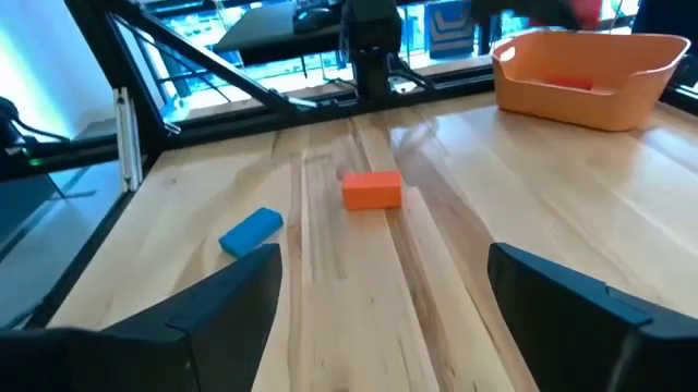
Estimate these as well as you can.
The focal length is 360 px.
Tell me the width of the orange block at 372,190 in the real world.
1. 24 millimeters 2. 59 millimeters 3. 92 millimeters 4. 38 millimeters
4. 38 millimeters
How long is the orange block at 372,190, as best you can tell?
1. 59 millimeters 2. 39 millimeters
1. 59 millimeters
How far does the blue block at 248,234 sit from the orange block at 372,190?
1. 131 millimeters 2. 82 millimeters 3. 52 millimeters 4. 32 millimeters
1. 131 millimeters
